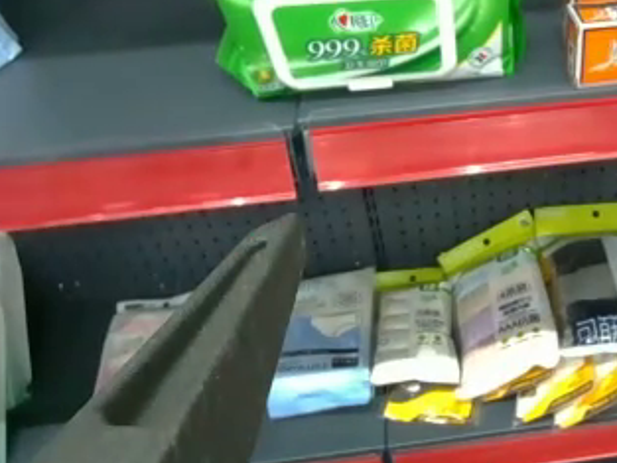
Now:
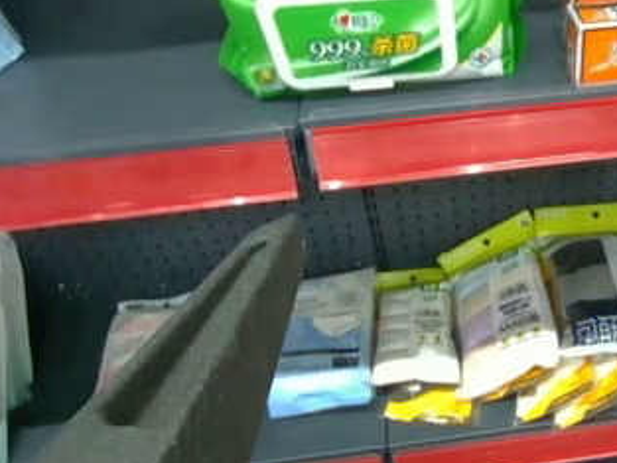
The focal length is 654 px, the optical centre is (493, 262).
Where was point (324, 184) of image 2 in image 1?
[323, 184]
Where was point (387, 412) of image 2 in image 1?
[386, 413]
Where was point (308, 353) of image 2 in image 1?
[307, 353]
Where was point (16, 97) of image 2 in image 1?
[12, 97]
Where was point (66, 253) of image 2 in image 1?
[65, 253]
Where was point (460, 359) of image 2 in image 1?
[459, 359]
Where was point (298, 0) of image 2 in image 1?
[296, 0]
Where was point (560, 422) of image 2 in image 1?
[560, 422]
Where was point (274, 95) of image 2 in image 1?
[273, 95]
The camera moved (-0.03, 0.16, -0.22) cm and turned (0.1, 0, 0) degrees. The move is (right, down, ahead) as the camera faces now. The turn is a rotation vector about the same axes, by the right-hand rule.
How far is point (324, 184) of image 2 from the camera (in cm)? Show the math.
Same point in image 1: (323, 184)
Lens distortion: small
Corrected for the turn = (323, 184) rotated by (-0.1, 0, 0) degrees = (323, 185)
Parallax in x = 323 − 324 = -1 px, too small to triangulate
Depth ≈ 42.5 cm
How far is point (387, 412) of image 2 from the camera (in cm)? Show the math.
Same point in image 1: (386, 413)
Lens distortion: small
Corrected for the turn = (386, 413) rotated by (-0.1, 0, 0) degrees = (386, 414)
Parallax in y = 414 − 412 = 2 px, too small to triangulate
Depth ≈ 73.8 cm
